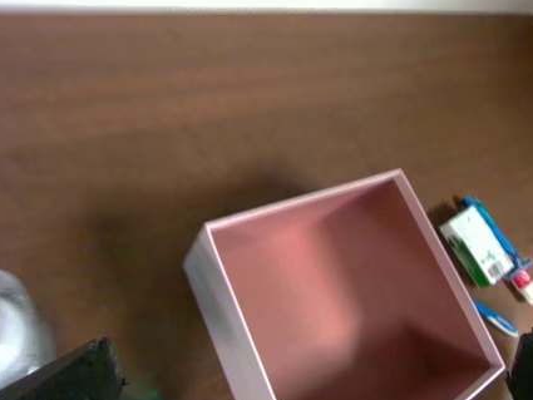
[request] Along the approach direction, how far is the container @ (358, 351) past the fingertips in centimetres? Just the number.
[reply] 22.0
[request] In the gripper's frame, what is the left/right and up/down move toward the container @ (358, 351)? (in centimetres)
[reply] 3.8 to the right, 21.6 down
